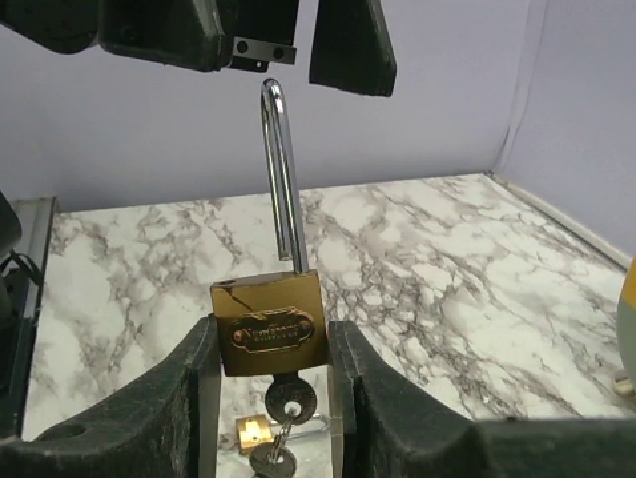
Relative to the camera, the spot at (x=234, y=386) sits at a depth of 0.472 meters.
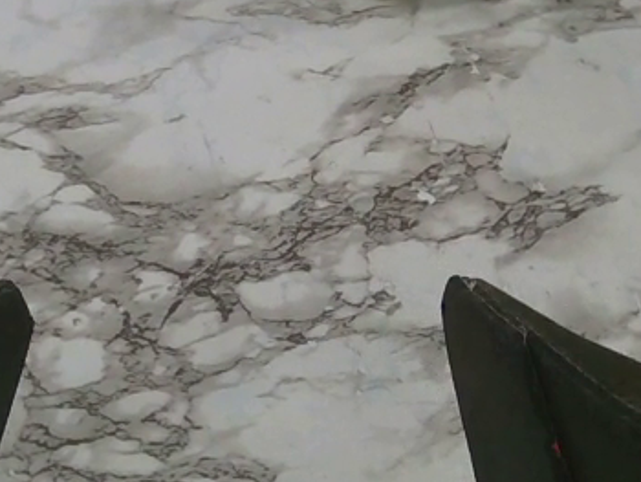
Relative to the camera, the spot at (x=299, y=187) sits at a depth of 0.337 meters.
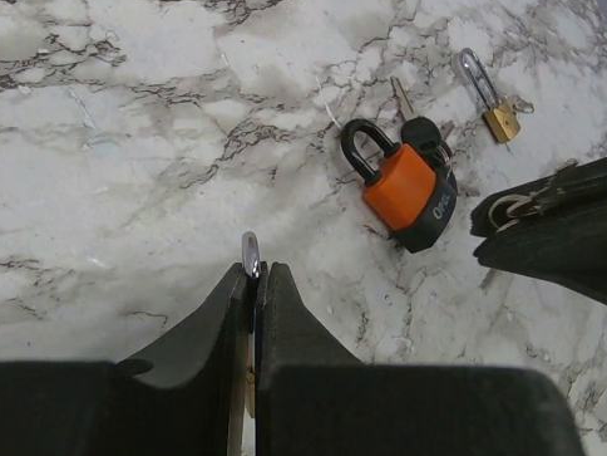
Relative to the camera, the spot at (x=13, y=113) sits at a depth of 0.159 meters.
